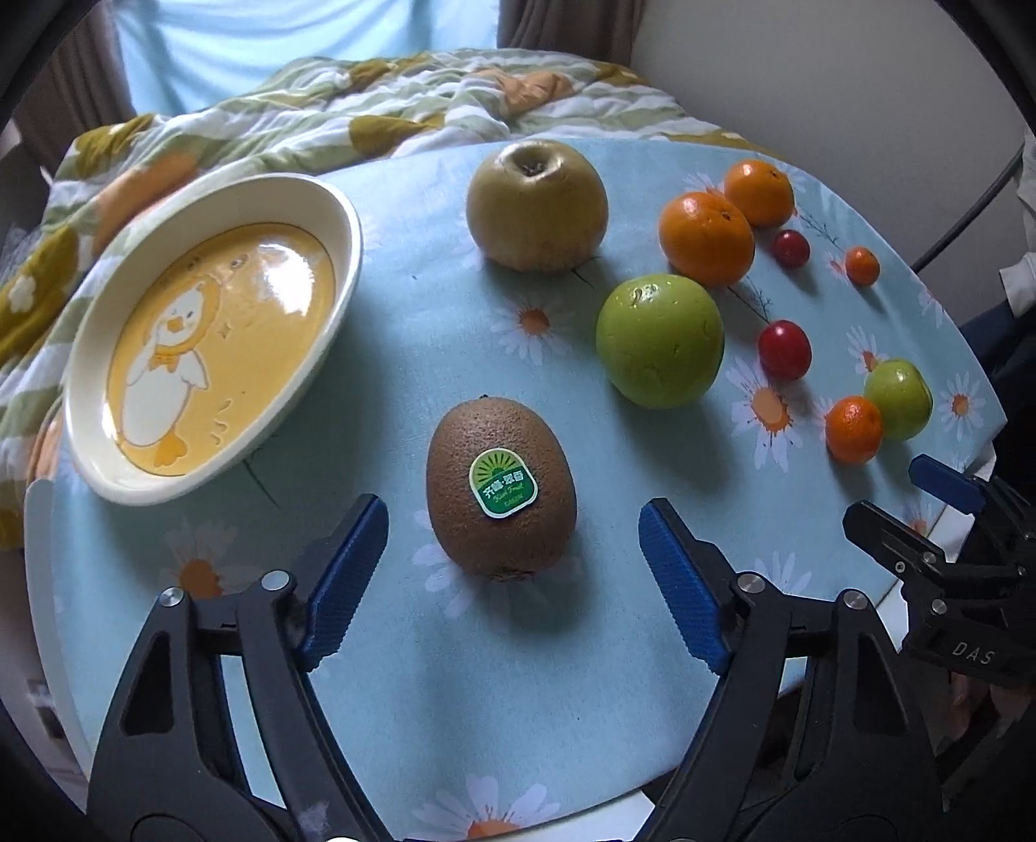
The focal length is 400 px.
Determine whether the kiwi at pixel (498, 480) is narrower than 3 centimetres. no
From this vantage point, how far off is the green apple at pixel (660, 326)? That's 13.5 centimetres.
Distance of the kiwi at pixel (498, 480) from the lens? Depth: 11.6 centimetres.
